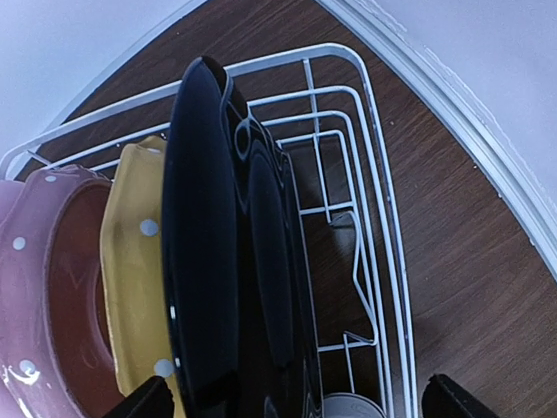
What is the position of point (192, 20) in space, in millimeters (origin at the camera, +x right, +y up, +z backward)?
(-104, 224, -353)

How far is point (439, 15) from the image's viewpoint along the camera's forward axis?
25.8 cm

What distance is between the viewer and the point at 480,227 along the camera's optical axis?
256 millimetres

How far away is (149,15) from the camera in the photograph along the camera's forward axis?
1.179ft

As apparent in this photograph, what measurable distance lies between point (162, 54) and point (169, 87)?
192mm

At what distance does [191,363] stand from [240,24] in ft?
1.183

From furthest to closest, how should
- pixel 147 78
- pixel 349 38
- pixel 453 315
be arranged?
pixel 147 78, pixel 349 38, pixel 453 315

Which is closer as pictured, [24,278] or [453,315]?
[24,278]

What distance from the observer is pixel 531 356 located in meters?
0.224

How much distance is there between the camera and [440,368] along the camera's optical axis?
9.53 inches

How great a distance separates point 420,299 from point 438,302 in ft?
0.053

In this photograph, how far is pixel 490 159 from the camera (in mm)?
264

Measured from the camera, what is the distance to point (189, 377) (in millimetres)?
65

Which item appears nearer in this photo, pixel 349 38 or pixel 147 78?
pixel 349 38

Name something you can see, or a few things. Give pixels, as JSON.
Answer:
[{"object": "black plate", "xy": [238, 281]}]

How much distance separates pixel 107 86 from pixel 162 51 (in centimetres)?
8.1

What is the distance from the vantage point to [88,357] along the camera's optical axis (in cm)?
13.6

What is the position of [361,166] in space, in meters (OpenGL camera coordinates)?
(0.071, 0.037, -0.285)
